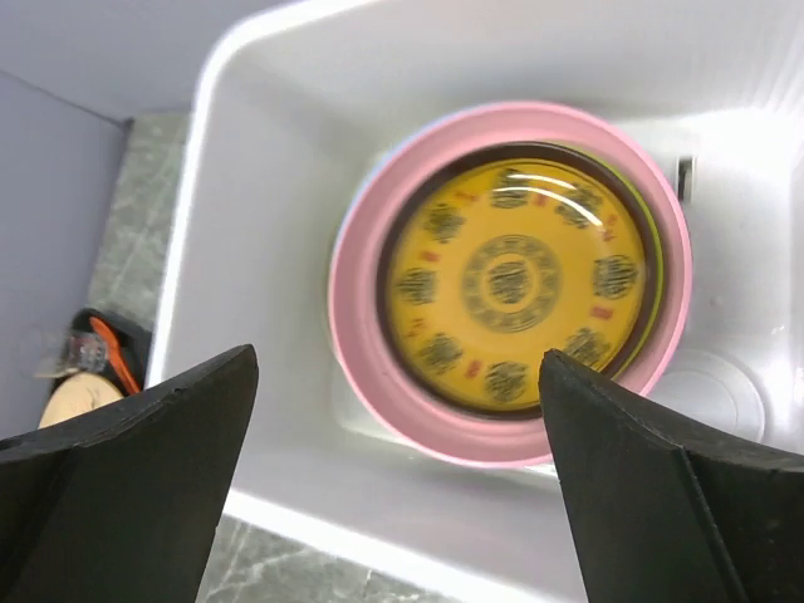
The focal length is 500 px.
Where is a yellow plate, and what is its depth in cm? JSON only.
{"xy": [523, 251], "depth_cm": 27.0}
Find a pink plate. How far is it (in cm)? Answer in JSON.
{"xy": [447, 434], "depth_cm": 26.4}
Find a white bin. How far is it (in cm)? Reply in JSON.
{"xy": [314, 88], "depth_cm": 33.6}
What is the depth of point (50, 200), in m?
0.632
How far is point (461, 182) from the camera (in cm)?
28.9
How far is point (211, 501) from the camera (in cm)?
11.9
